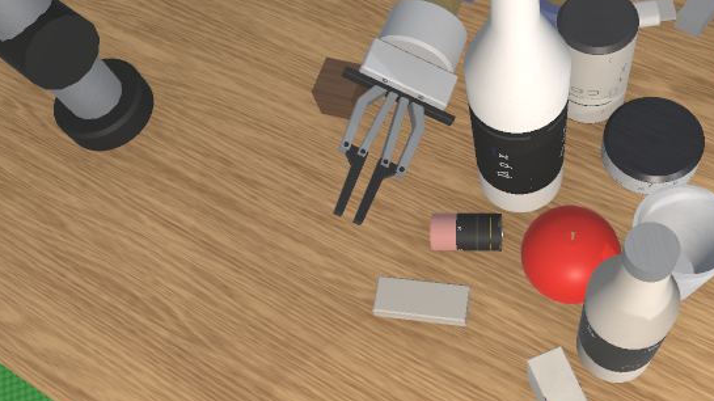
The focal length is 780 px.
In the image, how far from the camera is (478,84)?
1.750 ft

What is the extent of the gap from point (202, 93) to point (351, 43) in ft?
0.543

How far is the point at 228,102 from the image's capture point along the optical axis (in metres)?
0.808

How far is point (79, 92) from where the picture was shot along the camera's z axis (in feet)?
2.457

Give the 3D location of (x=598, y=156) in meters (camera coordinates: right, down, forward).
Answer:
(0.221, -0.040, 0.702)

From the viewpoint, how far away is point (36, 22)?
662 mm

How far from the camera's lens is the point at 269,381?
680 millimetres

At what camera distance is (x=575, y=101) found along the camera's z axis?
685 millimetres

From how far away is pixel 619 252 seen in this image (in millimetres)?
609

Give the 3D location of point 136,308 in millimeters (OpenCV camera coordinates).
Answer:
(-203, 99, 734)

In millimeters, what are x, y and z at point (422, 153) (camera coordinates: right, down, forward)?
(63, -45, 739)

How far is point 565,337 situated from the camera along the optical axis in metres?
0.643

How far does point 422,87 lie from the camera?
2.166ft
